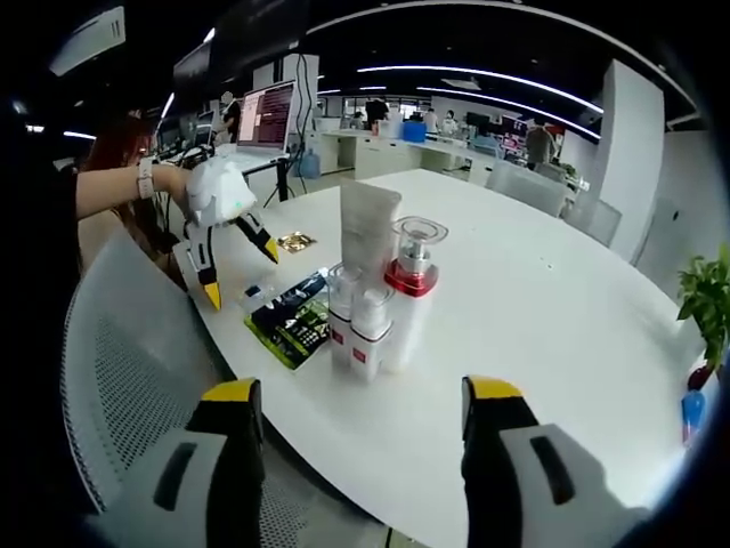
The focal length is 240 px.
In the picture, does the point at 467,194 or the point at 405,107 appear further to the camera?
the point at 405,107

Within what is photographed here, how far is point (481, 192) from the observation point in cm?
90.0

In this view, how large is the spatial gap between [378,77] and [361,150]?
3.44 m

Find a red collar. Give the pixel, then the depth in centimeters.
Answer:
(411,274), 17.9 centimeters

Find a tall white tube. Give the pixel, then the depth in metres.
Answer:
(367, 232), 0.192 metres

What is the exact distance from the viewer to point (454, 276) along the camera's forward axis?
1.314 ft

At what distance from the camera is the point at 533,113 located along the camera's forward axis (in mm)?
3362

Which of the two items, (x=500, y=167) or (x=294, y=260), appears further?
(x=500, y=167)

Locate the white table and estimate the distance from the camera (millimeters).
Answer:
(548, 297), 361 millimeters

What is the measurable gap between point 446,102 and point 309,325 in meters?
6.20

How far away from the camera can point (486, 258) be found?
1.499ft

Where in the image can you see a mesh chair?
(126,343)

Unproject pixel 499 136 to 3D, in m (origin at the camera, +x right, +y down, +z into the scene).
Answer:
(2.587, -2.600, 3.482)

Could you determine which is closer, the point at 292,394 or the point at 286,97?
the point at 292,394

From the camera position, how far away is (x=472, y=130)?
3.82 m

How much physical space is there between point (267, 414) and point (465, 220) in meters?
0.63

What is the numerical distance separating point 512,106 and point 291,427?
20.239ft

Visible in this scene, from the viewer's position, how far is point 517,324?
308 millimetres

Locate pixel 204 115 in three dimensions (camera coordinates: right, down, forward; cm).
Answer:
(-101.4, -101.1, 104.1)

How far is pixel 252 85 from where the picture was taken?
3251 millimetres

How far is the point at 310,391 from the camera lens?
22.6cm
